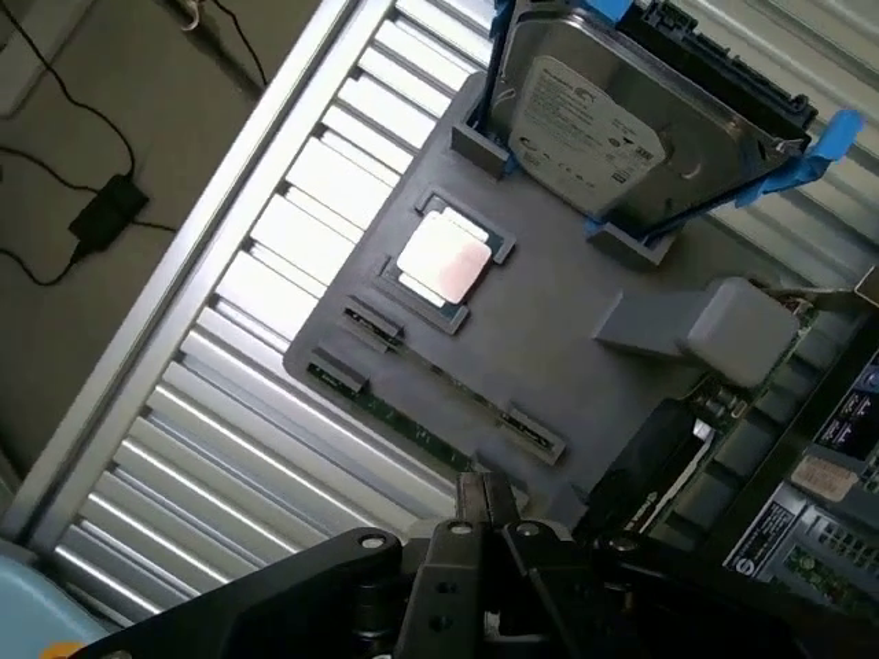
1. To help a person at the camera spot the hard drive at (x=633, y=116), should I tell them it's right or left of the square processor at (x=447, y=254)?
Right.
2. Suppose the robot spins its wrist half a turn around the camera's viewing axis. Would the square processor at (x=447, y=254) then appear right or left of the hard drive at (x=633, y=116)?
Right.
